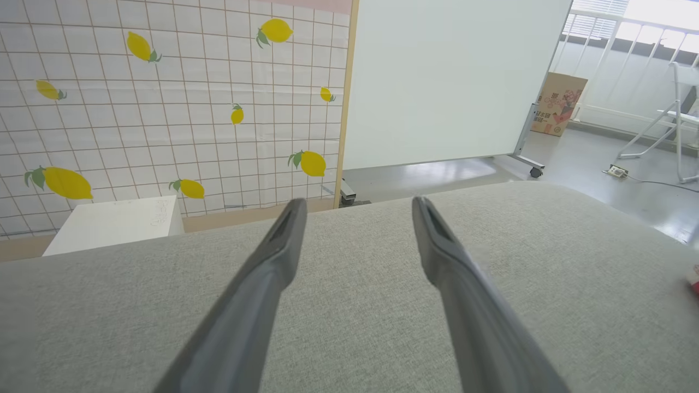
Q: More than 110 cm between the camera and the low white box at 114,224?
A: No
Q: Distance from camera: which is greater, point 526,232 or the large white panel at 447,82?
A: The large white panel at 447,82
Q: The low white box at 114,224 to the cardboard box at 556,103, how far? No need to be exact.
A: 291 cm
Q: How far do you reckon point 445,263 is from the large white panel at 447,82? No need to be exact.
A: 117 cm
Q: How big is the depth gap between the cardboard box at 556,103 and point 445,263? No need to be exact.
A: 213 cm
